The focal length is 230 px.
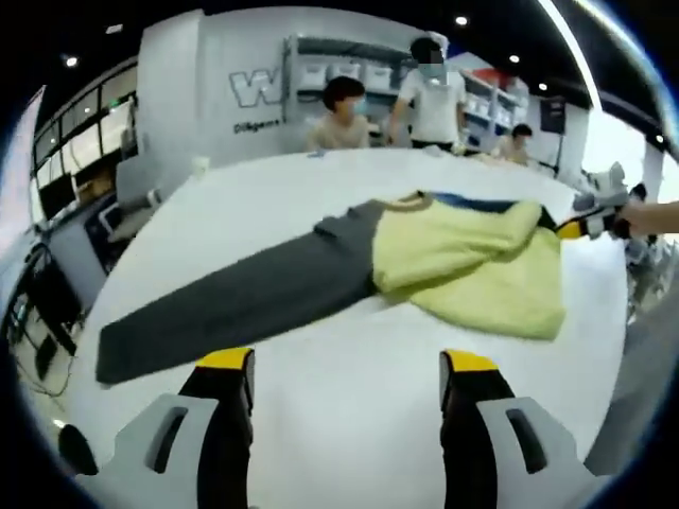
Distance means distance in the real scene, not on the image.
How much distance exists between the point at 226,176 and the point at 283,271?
23.38 inches

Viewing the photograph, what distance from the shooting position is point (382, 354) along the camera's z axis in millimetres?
160

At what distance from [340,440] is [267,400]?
0.056 m

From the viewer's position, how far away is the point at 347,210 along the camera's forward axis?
36.2cm

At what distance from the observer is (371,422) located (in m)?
0.115

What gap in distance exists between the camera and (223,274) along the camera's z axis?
23.4 cm

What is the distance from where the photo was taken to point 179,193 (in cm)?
53.5

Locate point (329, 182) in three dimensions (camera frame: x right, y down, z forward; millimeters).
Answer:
(-38, -175, 532)

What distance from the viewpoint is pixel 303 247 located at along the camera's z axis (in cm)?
27.9

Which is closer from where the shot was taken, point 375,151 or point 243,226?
point 243,226

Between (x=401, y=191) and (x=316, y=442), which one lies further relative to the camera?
(x=401, y=191)

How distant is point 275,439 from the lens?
10.1 centimetres

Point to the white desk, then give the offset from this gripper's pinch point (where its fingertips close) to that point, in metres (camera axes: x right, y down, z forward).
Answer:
(349, 423), offset (0.005, 0.057, -0.010)

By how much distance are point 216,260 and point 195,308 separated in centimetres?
8.6

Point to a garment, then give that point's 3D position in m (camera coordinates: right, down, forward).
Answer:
[349, 270], at (0.005, 0.017, 0.238)

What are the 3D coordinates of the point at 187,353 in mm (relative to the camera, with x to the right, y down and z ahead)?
(-134, 84, 144)

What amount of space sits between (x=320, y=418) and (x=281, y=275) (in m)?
0.154

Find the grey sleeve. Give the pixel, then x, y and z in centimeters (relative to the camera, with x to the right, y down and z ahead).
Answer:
(233, 302), at (-10.9, 4.7, 19.9)

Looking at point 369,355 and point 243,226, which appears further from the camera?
point 243,226

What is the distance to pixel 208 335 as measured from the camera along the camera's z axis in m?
0.163
